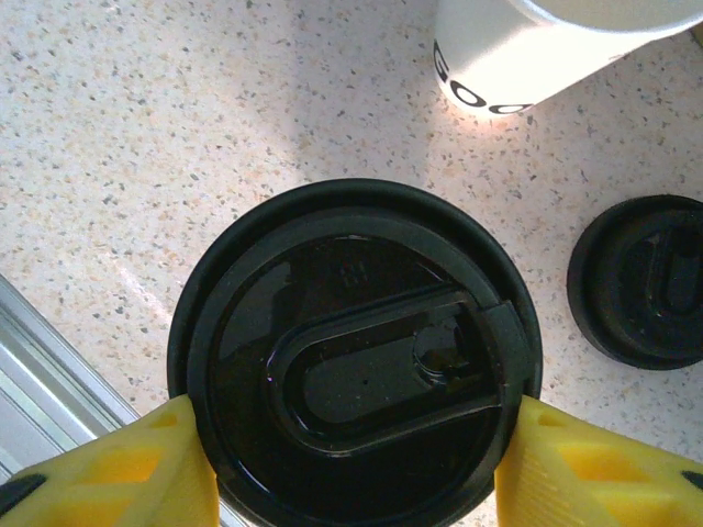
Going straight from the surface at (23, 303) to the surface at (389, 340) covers 22.6 centimetres.
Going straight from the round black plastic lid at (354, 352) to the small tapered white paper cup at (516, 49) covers 11.3 centimetres.
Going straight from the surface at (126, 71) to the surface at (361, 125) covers 12.5 centimetres.
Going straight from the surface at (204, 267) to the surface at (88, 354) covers 17.8 centimetres.
